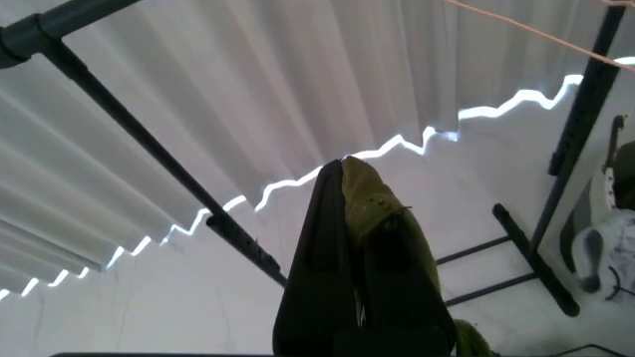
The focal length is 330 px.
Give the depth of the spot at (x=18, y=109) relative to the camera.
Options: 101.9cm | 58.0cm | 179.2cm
101.9cm

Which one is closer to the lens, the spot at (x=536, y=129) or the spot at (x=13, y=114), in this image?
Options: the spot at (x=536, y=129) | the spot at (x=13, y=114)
the spot at (x=13, y=114)

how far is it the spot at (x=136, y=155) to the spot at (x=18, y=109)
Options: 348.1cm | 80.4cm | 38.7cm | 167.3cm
38.7cm

